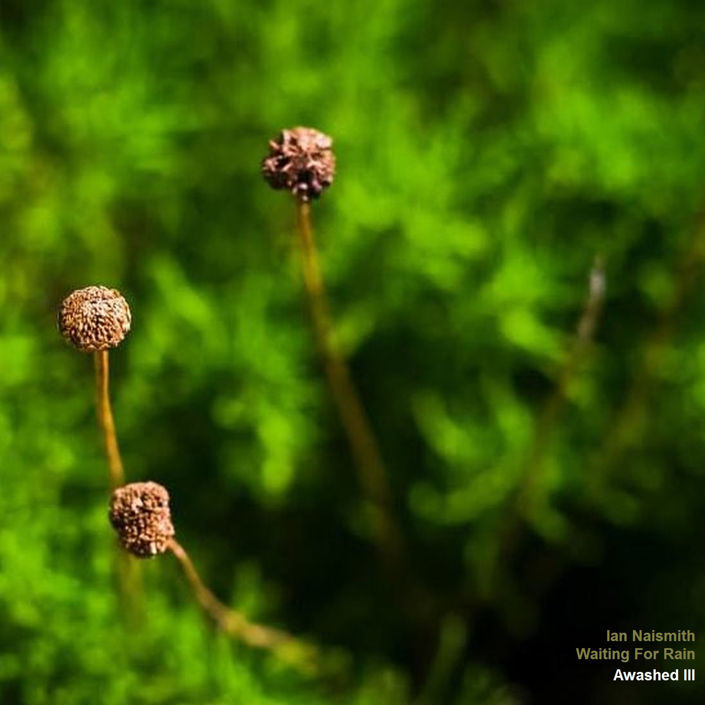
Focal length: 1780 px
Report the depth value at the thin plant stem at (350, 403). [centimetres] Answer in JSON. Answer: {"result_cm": 23.0}
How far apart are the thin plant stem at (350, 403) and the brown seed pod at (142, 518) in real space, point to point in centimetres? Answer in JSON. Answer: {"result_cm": 5.6}
